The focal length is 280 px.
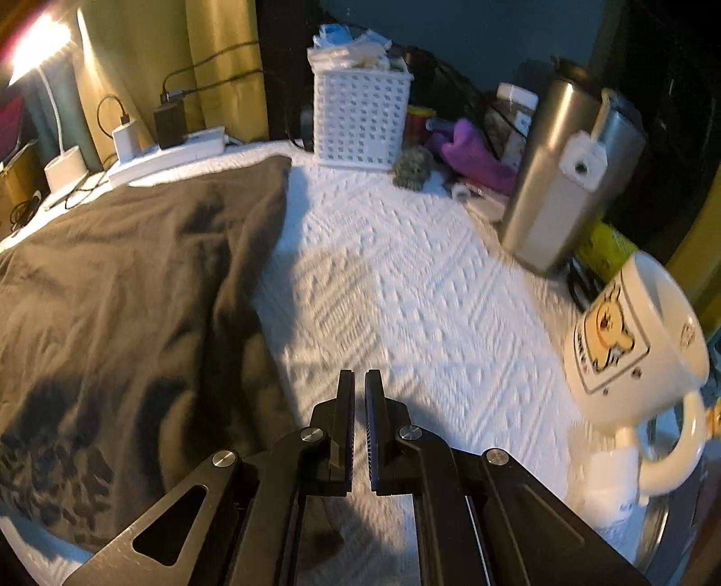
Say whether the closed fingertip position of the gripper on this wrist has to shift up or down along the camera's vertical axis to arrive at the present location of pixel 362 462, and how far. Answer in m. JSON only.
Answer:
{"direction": "down", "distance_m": 0.032}

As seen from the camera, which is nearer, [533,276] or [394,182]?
[533,276]

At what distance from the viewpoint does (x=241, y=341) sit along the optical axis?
13.7 cm

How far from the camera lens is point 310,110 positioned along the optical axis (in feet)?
0.977

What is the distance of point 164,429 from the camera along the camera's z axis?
0.095 metres

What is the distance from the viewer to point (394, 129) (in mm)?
239

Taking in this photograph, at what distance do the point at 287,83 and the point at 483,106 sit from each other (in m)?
0.245

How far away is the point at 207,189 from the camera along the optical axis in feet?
0.698

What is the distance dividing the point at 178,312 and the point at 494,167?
295 mm

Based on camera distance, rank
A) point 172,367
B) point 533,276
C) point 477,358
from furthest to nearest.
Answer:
point 533,276 > point 477,358 > point 172,367

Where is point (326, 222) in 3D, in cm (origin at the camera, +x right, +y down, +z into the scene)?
(-2.5, -6.8, 21.1)

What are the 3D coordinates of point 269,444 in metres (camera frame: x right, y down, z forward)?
(-0.039, 0.060, 0.107)

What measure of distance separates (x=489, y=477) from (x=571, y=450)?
0.111 m

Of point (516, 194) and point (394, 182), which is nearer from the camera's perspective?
point (516, 194)

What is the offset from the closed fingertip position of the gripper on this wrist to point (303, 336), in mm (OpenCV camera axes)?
(-31, -21, 17)

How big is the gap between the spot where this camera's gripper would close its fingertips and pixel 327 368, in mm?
20

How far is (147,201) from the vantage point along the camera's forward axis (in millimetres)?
214

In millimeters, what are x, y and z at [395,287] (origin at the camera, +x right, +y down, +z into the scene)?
(23, -13, 173)

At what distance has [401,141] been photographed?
0.253 meters

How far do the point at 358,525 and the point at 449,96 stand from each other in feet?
1.412

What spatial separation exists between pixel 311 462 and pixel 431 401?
78 mm

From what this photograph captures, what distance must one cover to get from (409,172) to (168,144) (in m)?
0.324

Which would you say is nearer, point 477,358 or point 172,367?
point 172,367

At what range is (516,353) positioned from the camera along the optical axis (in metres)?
0.148

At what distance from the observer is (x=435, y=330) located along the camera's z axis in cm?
15.5

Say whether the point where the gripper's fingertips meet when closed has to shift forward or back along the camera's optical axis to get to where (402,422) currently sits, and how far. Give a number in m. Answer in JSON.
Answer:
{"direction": "back", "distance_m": 0.046}

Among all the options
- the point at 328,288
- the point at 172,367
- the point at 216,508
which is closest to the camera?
the point at 216,508
